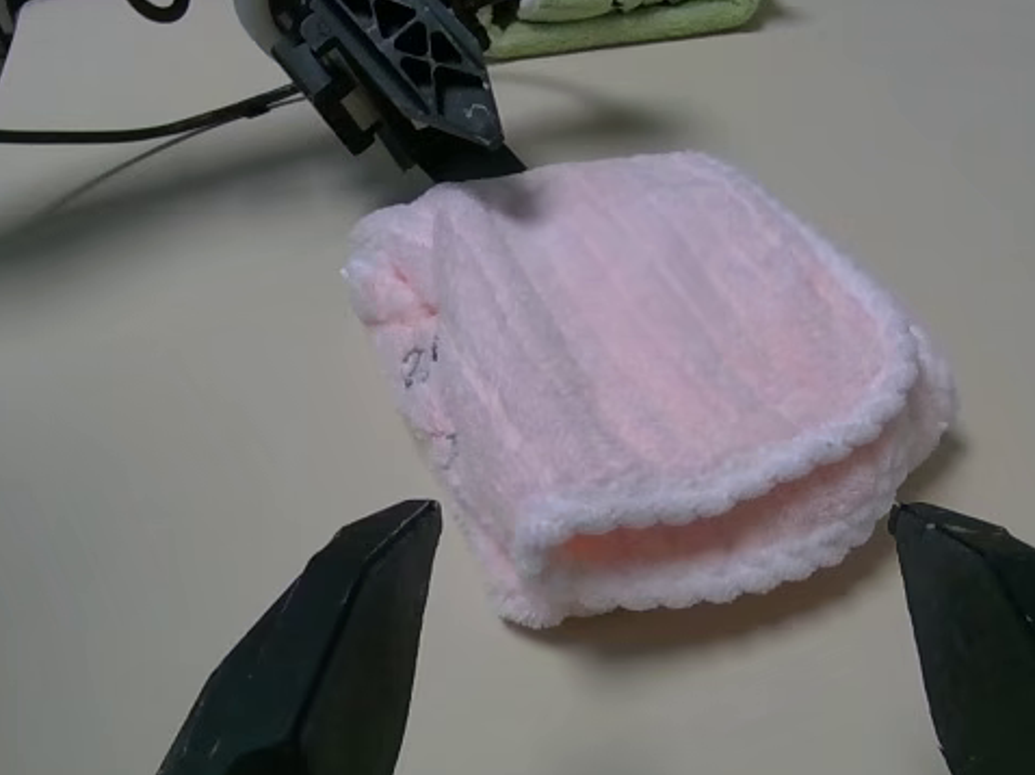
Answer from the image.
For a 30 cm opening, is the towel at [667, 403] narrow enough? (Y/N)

Y

